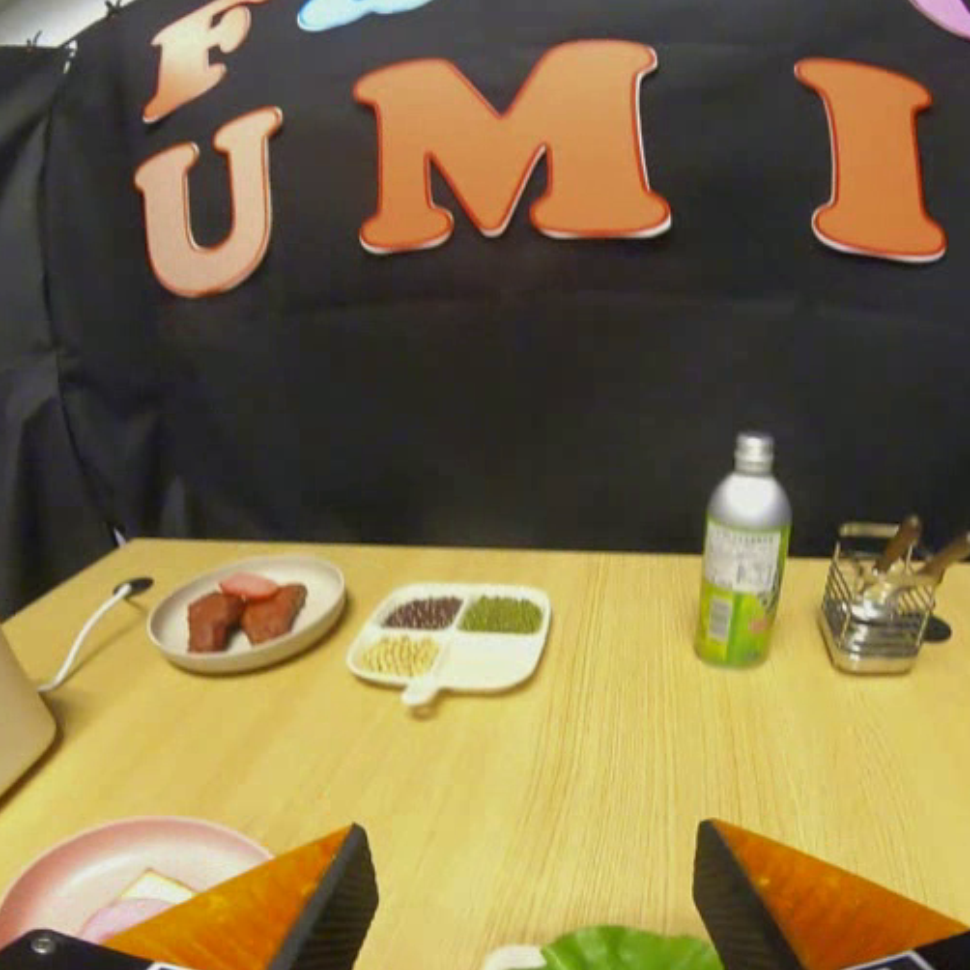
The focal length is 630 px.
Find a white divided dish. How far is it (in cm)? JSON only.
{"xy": [485, 661], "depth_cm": 47.7}
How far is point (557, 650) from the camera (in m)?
0.502
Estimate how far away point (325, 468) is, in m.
0.861
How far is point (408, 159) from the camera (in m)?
0.586
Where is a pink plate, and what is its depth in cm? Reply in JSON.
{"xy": [194, 849], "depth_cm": 29.5}
